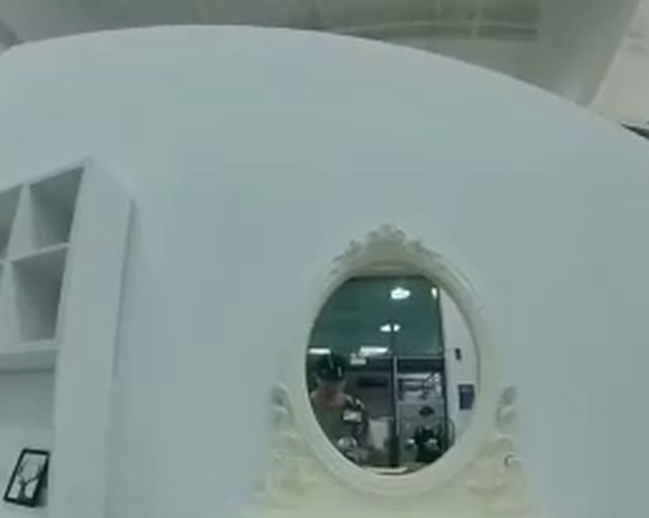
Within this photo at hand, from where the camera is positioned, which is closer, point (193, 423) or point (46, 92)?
point (193, 423)

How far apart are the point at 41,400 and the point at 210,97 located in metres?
1.269

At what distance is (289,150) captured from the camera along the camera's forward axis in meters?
1.275

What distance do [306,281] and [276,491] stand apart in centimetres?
56.1

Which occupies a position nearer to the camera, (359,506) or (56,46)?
(359,506)

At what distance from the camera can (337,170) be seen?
4.013ft

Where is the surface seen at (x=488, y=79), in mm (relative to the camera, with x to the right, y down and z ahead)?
(603, -668, 1421)

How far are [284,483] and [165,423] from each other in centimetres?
37.3

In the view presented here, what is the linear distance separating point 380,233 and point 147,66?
4.344 feet

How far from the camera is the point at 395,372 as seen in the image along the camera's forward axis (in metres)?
0.959

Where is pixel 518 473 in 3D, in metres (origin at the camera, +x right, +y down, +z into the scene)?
(0.482, 0.460, 0.778)

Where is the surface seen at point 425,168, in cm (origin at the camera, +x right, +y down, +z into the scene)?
(30.4, -27.8, 121.2)

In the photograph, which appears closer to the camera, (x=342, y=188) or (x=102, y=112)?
(x=342, y=188)

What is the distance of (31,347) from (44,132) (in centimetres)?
120.7

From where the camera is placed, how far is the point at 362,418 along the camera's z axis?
90.6 centimetres

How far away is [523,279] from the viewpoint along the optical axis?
1.031 meters

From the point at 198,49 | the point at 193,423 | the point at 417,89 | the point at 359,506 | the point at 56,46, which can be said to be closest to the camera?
the point at 359,506

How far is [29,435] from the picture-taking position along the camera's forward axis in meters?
0.897

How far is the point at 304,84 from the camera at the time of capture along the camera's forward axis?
1425mm

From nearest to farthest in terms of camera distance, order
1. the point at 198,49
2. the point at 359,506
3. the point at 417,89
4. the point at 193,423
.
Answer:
the point at 359,506, the point at 193,423, the point at 417,89, the point at 198,49

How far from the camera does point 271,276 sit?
1072 millimetres

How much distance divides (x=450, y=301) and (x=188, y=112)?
1.133 metres

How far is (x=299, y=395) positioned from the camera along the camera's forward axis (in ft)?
2.933
